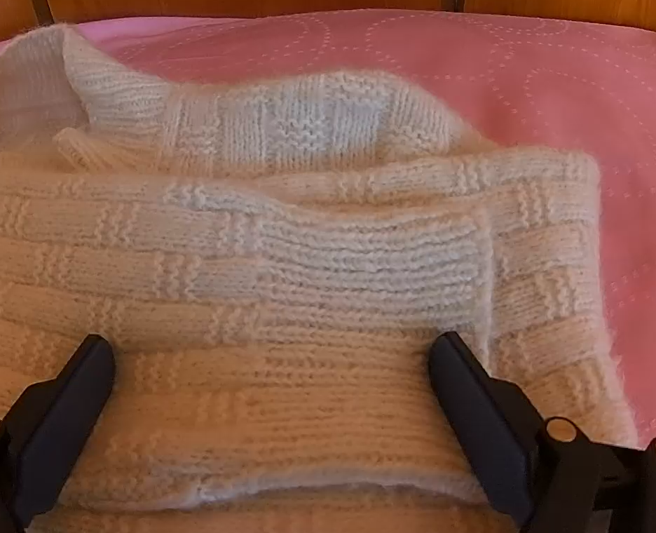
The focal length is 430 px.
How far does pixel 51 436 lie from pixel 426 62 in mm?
256

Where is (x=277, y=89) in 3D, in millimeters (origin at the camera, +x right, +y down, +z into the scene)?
(-17, -64, 148)

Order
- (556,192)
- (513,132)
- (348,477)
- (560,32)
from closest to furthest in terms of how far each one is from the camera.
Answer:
(348,477) → (556,192) → (513,132) → (560,32)

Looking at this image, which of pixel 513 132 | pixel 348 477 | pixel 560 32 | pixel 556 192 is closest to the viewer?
pixel 348 477

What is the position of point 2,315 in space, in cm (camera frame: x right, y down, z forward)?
(-9.7, 1.8, 10.4)

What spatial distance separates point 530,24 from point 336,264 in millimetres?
327

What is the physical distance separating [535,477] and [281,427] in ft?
0.185

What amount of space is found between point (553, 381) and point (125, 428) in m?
0.113

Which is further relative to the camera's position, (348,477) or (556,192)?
(556,192)

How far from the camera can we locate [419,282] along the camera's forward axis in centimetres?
11.8

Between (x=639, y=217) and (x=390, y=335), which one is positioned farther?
(x=639, y=217)

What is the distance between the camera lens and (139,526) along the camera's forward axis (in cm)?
8.1

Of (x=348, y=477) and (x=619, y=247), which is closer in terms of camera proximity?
(x=348, y=477)

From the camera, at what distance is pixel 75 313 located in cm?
10.7

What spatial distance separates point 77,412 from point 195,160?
0.099 meters

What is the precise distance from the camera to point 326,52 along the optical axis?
243 millimetres

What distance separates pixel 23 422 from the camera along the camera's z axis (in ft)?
0.220

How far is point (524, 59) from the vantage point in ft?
0.813

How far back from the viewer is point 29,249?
112mm

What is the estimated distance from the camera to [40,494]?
6.2cm

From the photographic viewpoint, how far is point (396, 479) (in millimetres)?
91

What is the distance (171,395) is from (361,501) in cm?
5.2

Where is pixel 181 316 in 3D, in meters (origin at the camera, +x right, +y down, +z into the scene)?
(-0.039, 0.014, 0.110)
